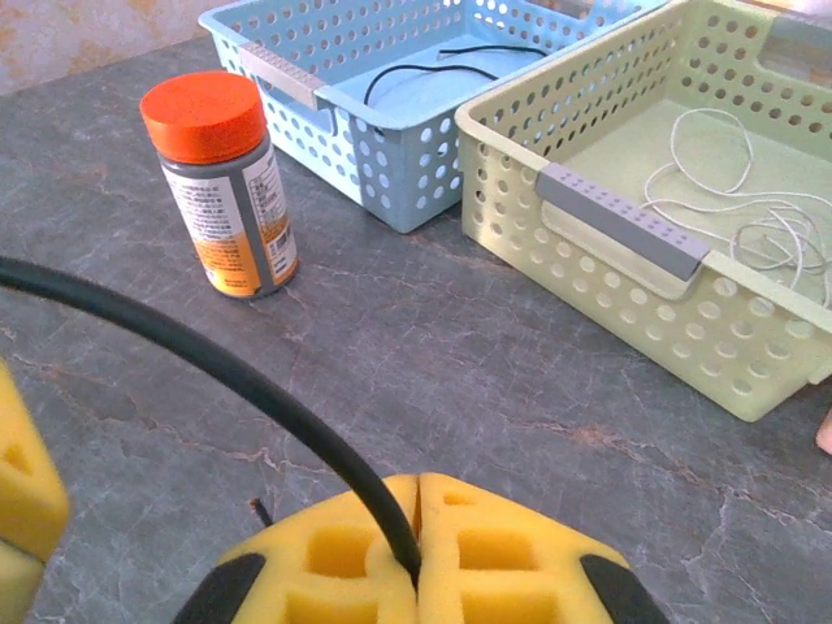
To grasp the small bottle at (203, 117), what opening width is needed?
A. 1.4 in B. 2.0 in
B
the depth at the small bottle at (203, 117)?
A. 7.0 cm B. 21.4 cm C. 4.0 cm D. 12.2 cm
B
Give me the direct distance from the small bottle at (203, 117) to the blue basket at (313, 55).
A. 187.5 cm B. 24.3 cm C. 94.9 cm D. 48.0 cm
B
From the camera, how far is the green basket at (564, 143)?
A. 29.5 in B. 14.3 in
B
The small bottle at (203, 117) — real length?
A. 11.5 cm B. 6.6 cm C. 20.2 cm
A
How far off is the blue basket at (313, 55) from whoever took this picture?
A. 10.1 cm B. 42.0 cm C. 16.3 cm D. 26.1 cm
B
